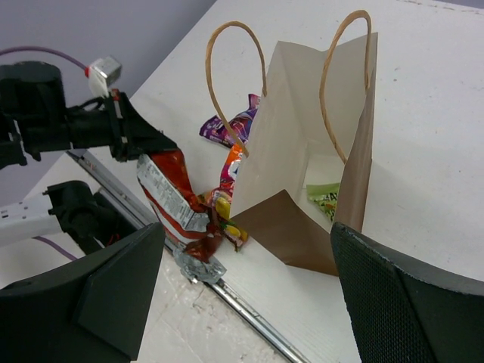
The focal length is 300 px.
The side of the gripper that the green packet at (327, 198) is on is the right.
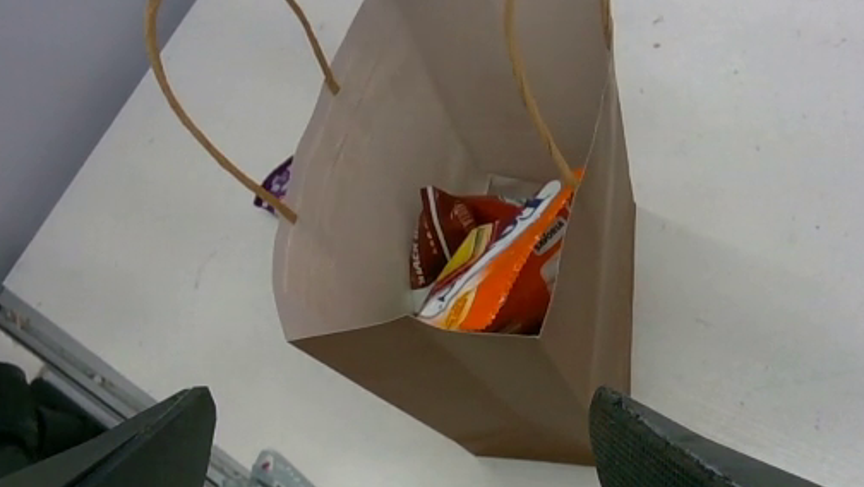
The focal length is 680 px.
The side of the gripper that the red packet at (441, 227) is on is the right.
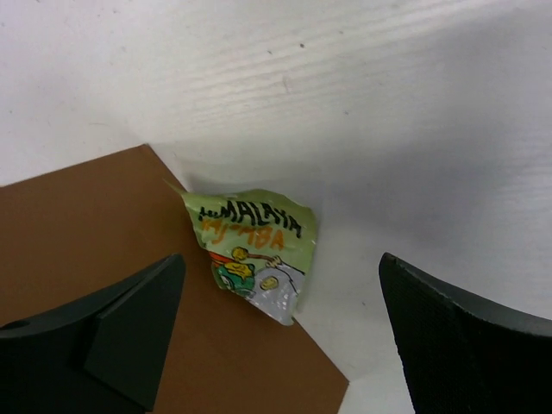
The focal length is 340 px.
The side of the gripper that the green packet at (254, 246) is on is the left.
